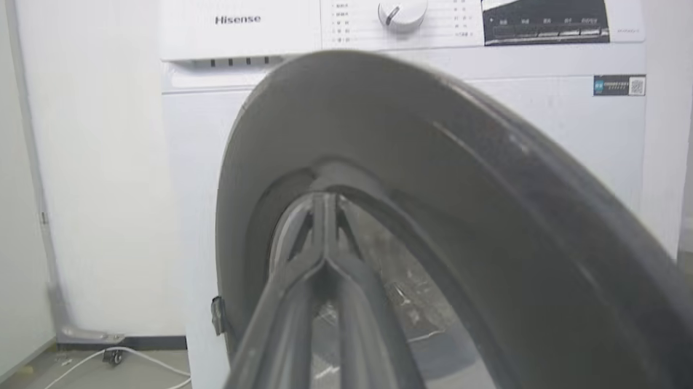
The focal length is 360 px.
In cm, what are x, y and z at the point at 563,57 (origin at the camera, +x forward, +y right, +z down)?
(43.6, 26.4, -16.8)

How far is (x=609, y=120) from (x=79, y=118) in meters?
1.240

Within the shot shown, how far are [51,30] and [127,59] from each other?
238 mm

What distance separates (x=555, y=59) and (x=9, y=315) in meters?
1.364

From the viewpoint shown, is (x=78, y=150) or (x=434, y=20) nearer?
(x=434, y=20)

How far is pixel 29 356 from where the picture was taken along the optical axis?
3.187ft

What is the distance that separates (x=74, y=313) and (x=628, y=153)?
145.1 cm

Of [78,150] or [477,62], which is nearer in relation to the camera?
[477,62]

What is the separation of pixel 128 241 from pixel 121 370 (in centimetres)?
38.2

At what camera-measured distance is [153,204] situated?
1.044m

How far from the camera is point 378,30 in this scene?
431mm

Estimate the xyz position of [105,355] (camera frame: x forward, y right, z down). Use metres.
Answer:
(1.073, -0.748, 0.502)

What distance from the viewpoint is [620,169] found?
1.494ft

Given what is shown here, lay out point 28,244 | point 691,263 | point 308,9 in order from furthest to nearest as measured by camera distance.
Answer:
point 691,263 > point 28,244 > point 308,9

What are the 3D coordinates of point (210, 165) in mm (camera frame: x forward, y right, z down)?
(446, -173, -37)

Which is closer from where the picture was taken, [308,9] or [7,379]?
[308,9]

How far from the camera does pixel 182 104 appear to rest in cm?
43.3

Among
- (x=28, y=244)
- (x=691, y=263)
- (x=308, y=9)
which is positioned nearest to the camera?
(x=308, y=9)

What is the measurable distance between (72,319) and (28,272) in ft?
0.717

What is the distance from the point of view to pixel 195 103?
0.433 metres

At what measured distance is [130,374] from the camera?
101.4cm

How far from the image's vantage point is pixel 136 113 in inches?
39.19

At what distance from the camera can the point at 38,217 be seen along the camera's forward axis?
101.8 centimetres
